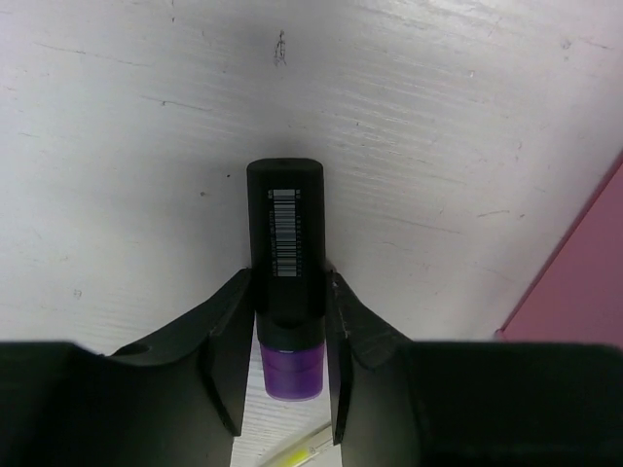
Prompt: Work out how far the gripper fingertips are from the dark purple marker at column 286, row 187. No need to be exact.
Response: 4 cm

